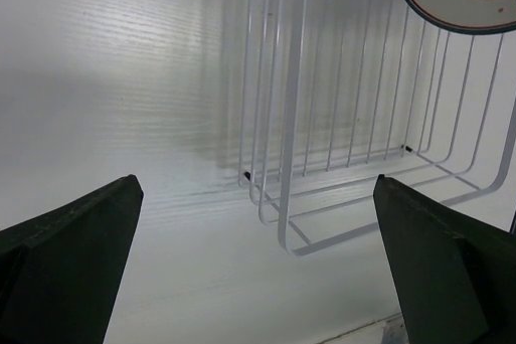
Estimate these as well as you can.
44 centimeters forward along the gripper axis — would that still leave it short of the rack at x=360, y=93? No
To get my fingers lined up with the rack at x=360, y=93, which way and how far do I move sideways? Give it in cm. right by 10.6
